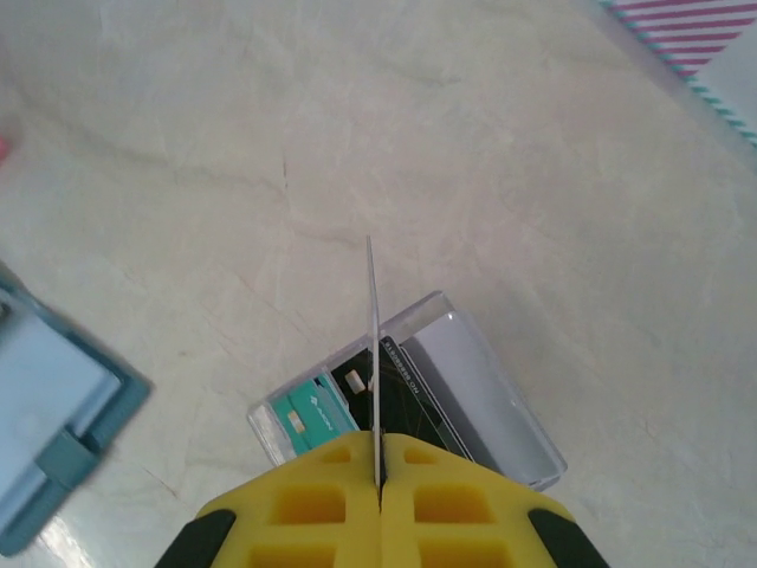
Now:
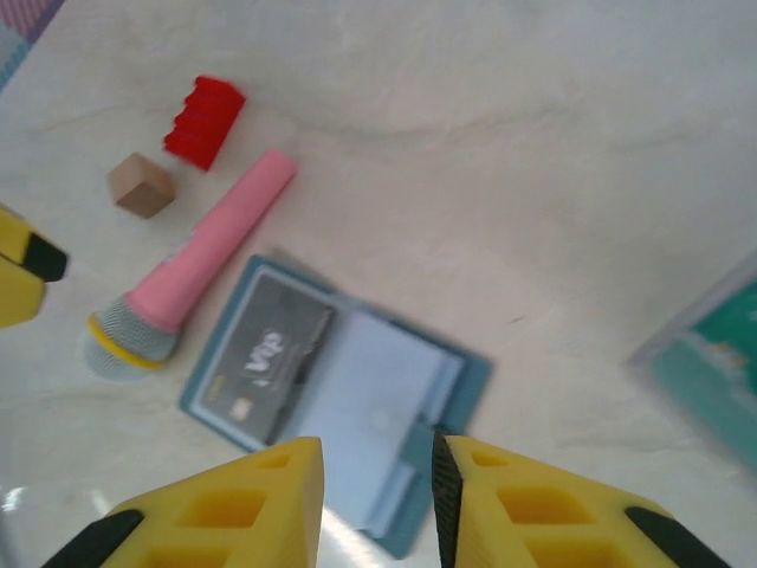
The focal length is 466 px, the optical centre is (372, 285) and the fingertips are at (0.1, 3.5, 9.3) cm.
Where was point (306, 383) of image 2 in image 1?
out of view
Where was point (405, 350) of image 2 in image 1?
[70, 364]
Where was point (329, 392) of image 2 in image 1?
out of view
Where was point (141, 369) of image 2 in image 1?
out of view
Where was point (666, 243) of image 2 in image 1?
[309, 318]
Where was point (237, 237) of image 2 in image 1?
out of view
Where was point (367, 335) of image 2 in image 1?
[38, 341]
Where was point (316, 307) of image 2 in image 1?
out of view
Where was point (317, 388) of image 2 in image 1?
out of view
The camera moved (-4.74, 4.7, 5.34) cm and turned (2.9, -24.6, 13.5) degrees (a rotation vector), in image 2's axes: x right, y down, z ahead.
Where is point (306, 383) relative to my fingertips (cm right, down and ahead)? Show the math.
Same point in image 1: out of view, so can't triangulate
Depth ≈ 25.4 cm
Right of the camera = (x − centre x) × depth ÷ focal length = (306 − 372) × 25.4 ÷ 466 = -3.6 cm
Down from the camera = (y − centre y) × depth ÷ focal length = (383 − 285) × 25.4 ÷ 466 = 5.3 cm
From the fingertips = (right, down, depth) − fingertips = (-3.6, 5.3, 25.4) − (0.1, 3.5, 9.3) = (-3.7, 1.8, 16.1) cm
Is that point where the fingertips would close? no
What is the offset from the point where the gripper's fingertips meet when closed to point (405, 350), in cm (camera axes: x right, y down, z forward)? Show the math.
Same point in image 1: (70, 364)
Lens distortion: small
Without the rotation = (70, 364) rotated by (-2.9, 24.6, -13.5) degrees = (325, 413)
Disparity in x = 325 − 405 = -80 px
Pixels from centre = 325 − 372 = -47 px
Depth = (focal length × move right − pixels from centre × move ahead) ÷ disparity = (466 × (-4.74) − (-47) × 5.34) ÷ (-80) = (-2208.84 − (-250.98)) ÷ (-80) = -1957.86 ÷ (-80) = 24.5 cm
Right of the camera = (x − centre x) × depth ÷ focal length = (405 − 372) × 24.5 ÷ 466 = 1.7 cm
Down from the camera = (y − centre y) × depth ÷ focal length = (350 − 285) × 24.5 ÷ 466 = 3.4 cm
From the fingertips = (right, down, depth) − fingertips = (1.7, 3.4, 24.5) − (0.1, 3.5, 9.3) = (1.6, -0.1, 15.2) cm
Is that point where the fingertips would close? no
